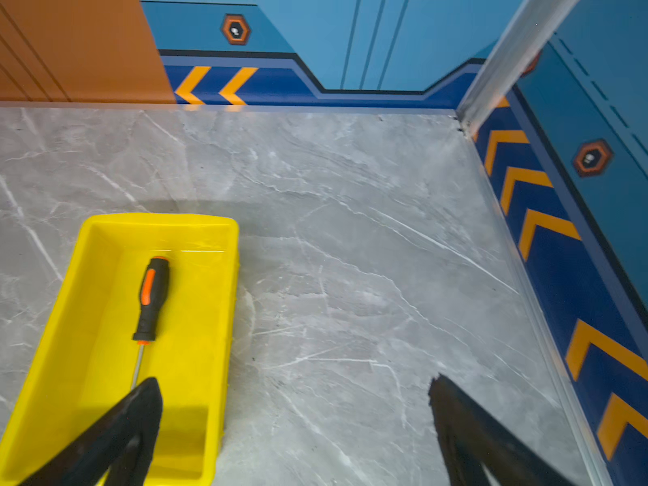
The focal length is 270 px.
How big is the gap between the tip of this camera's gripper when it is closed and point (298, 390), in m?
0.25

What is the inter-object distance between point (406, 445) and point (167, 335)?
298 mm

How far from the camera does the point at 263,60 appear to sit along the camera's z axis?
45.8 centimetres

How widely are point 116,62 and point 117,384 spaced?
48.1 cm

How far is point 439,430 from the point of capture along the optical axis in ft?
0.31

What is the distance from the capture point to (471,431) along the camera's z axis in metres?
0.08

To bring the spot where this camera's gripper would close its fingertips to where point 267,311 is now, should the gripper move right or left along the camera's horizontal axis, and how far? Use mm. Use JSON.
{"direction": "left", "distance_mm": 63}

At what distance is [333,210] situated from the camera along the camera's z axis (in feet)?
1.40

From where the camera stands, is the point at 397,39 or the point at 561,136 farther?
the point at 397,39

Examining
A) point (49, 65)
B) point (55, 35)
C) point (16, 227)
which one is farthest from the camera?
point (49, 65)

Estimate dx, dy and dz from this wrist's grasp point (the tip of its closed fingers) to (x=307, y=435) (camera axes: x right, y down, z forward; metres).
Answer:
(-0.009, 0.148, 0.207)

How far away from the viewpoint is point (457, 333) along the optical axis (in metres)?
0.37

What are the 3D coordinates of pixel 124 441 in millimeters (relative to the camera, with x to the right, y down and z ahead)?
(-55, 51, 71)

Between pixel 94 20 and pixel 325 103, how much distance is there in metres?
0.39

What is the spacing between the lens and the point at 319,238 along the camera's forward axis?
40.2cm

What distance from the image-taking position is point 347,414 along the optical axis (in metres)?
0.32

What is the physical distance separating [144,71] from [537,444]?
29.70 inches

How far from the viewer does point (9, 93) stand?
1.464 ft

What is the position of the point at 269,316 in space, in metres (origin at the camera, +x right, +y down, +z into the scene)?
(-0.072, 0.088, 0.347)

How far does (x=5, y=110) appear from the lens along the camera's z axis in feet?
1.39

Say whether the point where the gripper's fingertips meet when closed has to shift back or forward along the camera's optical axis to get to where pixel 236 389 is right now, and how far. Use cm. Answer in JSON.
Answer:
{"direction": "forward", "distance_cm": 21.3}

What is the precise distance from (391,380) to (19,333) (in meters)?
0.45

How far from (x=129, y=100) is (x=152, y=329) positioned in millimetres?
436

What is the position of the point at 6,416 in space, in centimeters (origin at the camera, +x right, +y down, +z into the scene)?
(-34.3, 17.6, 26.5)

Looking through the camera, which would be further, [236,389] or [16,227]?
[16,227]

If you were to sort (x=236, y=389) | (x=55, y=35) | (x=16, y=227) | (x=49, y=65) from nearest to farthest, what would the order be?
(x=236, y=389) → (x=16, y=227) → (x=55, y=35) → (x=49, y=65)

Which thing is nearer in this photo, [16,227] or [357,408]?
[357,408]
